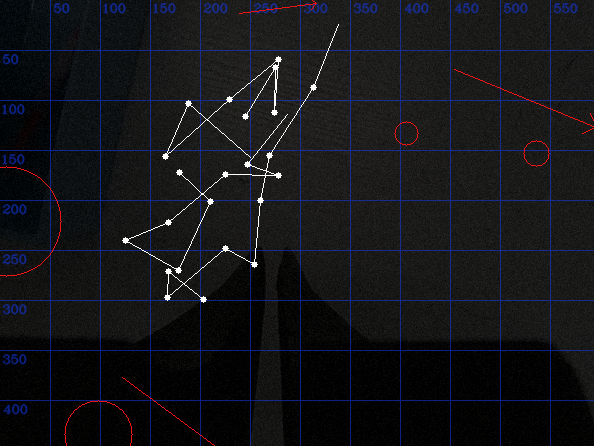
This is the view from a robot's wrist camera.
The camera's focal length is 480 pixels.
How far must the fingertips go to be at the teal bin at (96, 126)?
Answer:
15.8 centimeters
